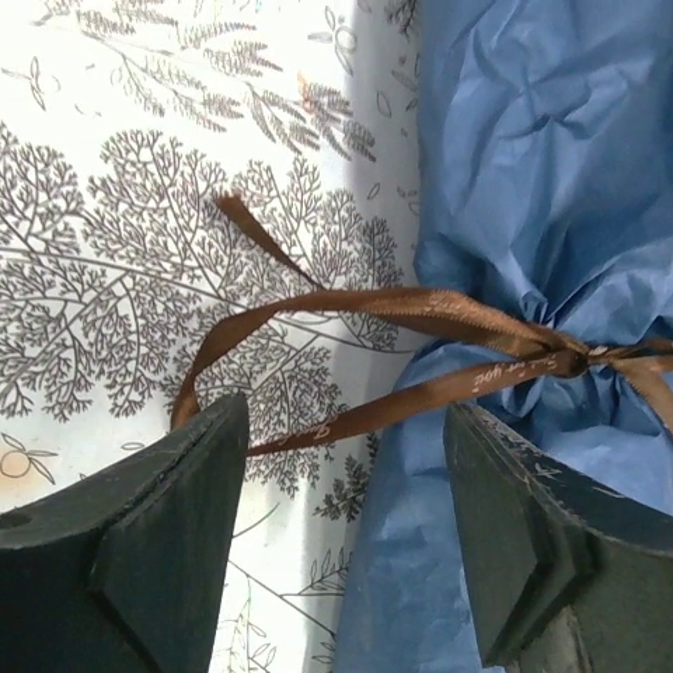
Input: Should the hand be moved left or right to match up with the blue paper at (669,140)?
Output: right
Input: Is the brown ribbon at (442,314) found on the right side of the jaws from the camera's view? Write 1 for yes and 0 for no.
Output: 1
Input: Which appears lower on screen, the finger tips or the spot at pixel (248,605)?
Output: the spot at pixel (248,605)
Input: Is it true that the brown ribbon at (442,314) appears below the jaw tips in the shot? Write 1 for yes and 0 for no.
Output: 0
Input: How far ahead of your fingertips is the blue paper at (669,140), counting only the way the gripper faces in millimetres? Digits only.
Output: 69
